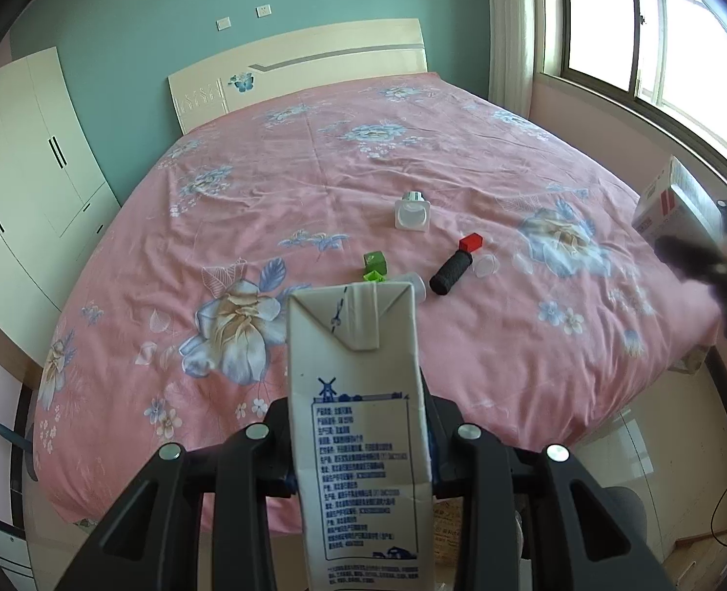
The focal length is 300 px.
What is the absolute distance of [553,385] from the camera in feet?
1.049

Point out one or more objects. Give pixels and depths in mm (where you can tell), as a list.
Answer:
- red cap [470, 242]: 472 mm
- pink floral bed [314, 173]: 752 mm
- black roll [451, 273]: 425 mm
- white cup [411, 214]: 522 mm
- window [655, 50]
- white milk carton [357, 417]: 73 mm

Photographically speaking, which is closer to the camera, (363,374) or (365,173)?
(363,374)

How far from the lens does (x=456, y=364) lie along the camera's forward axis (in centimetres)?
35.3

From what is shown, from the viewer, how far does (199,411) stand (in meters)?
0.354

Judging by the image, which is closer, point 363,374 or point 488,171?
point 363,374

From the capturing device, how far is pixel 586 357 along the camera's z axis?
330mm

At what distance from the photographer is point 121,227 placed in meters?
0.795

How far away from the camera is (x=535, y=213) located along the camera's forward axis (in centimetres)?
52.6

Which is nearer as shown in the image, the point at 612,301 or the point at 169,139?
the point at 612,301

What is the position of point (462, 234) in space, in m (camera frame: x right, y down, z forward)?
(0.179, -0.112, 0.517)

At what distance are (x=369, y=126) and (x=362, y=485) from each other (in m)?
1.138

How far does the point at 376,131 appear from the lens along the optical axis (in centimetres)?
93.1

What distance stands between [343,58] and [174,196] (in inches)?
59.54

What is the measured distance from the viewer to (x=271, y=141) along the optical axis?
103.3cm

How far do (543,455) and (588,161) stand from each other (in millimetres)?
1040

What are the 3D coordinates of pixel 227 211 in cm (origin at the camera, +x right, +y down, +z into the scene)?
(-34.5, -21.5, 68.2)

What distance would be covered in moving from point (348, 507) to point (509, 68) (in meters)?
2.317
